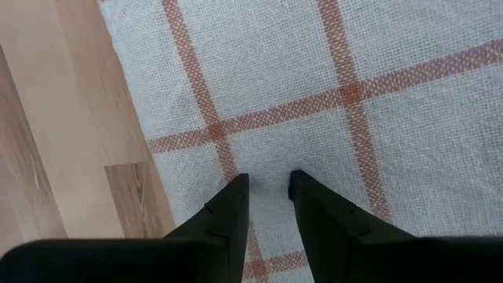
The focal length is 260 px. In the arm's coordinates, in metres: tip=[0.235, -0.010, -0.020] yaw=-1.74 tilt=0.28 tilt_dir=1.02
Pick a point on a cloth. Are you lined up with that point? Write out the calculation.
Cloth: at (341, 89)
Where the gripper would land: (274, 185)
Offset right in the image ~ 0.024 m
Offset up in the image ~ 0.041 m
Image right, in the arm's axes = (cos(yaw), sin(yaw)) = (cos(-1.74), sin(-1.74)) = (-0.168, -0.986)
Image up, in the arm's axes = (-sin(yaw), cos(yaw)) = (0.986, -0.168)
Move = offset right * image right + offset up * image up = 0.024 * (-0.168, -0.986) + 0.041 * (0.986, -0.168) = (0.036, -0.031) m
Target = tip + move = (0.235, -0.010) + (0.036, -0.031) = (0.271, -0.041) m
Length of the move = sqrt(0.036**2 + (-0.031)**2) = 0.048 m
Lined up (within 0.02 m)? 0.048 >= 0.02, so no
